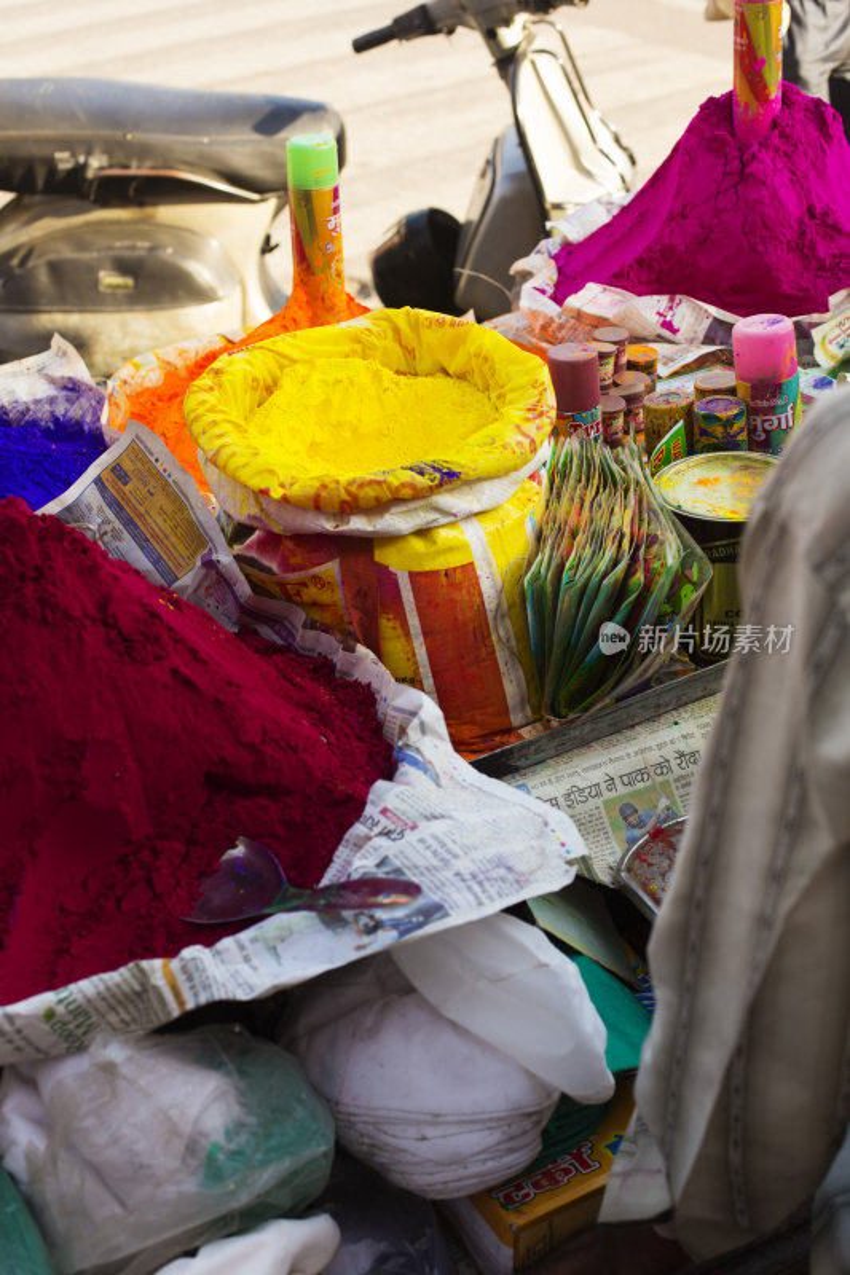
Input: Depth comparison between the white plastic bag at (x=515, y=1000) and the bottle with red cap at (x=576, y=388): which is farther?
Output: bottle with red cap
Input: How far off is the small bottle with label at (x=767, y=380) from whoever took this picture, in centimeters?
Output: 190.6
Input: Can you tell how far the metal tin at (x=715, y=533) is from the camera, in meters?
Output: 1.782
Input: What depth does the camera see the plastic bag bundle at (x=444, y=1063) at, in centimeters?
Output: 149.3
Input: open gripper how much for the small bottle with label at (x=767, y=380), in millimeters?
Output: 61
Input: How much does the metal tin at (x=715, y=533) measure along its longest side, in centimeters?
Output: 19.0
